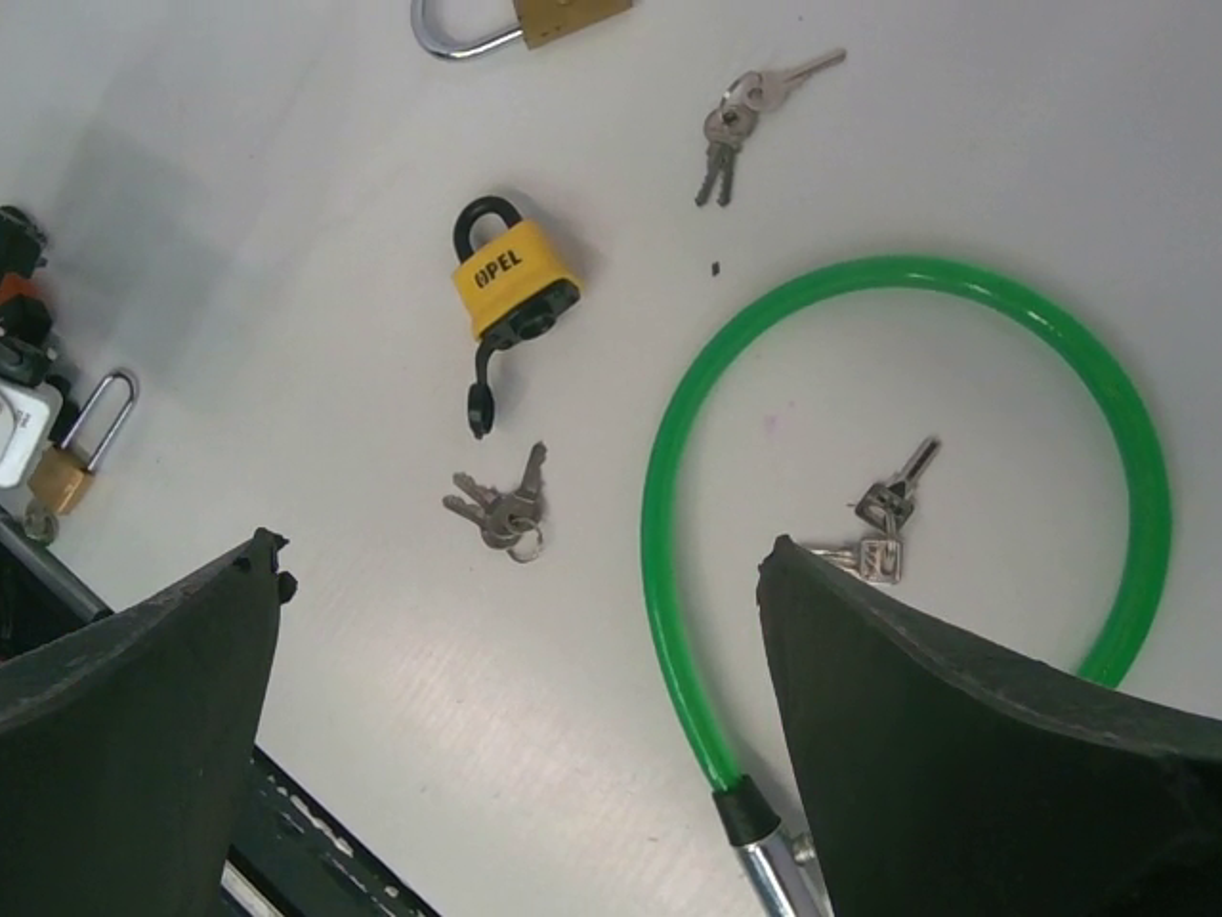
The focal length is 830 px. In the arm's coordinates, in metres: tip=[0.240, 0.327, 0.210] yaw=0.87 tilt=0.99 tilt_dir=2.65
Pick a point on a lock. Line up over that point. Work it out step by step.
Lock: pixel (65, 472)
Where the gripper would land: (670, 530)
Gap right in the image ≈ -0.312 m
Gap up in the image ≈ 0.029 m
Image right, in the arm's axes = (cos(yaw), sin(yaw)) = (cos(0.87), sin(0.87)) = (0.645, 0.764)
Image up, in the arm's axes = (-sin(yaw), cos(yaw)) = (-0.764, 0.645)
Move = gap right × image right + gap up × image up = -0.312 × (0.645, 0.764) + 0.029 × (-0.764, 0.645) = (-0.223, -0.220) m
New position = tip + move = (0.240, 0.327) + (-0.223, -0.220) = (0.017, 0.107) m
Distance to move = √((-0.223)² + (-0.220)²) = 0.313 m
Already lined up (within 0.02 m)? 0.313 ≥ 0.02, so no
